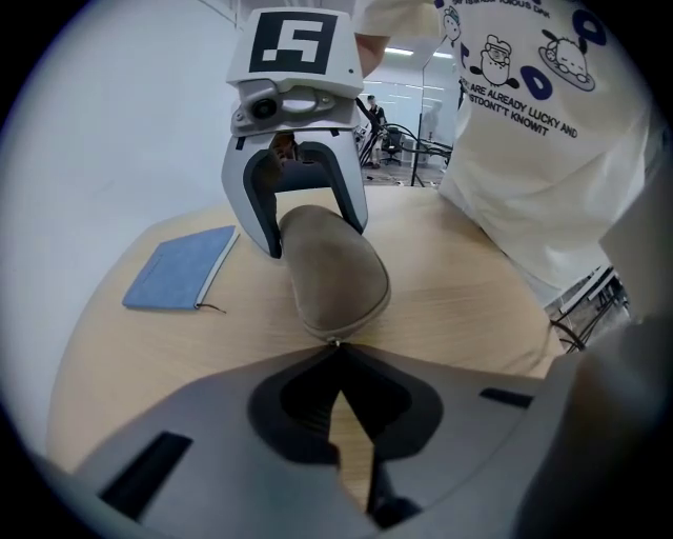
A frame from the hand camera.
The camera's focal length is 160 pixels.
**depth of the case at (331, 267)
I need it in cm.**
10.6 centimeters

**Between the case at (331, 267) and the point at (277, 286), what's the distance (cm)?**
8.9 centimeters

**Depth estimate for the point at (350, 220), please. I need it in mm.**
141 millimeters

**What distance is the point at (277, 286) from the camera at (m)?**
0.166 meters

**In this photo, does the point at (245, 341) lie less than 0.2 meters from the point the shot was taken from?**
Yep

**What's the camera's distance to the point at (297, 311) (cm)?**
14.5 centimeters

